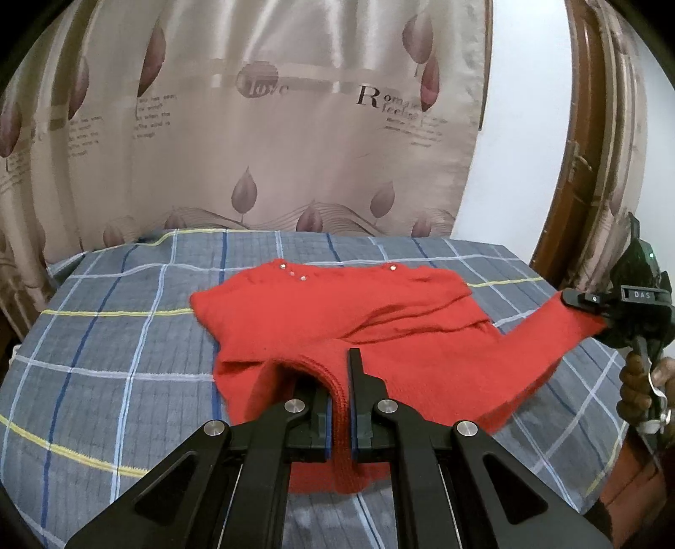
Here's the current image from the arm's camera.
Where in the image do you see a small red knit sweater, and how far from the camera (in cm)? If it isn't there, say "N/A".
Answer: (337, 312), 32.2 cm
How far does point (448, 324) lie from the point of view of this shot? Answer in a sentence.
Answer: It's 35.2 cm away.
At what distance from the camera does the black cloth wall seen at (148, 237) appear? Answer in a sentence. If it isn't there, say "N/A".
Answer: N/A
which of point (367, 425) and point (203, 86) does the camera see from farther away
Answer in a sentence.
Answer: Point (203, 86) is the farther one.
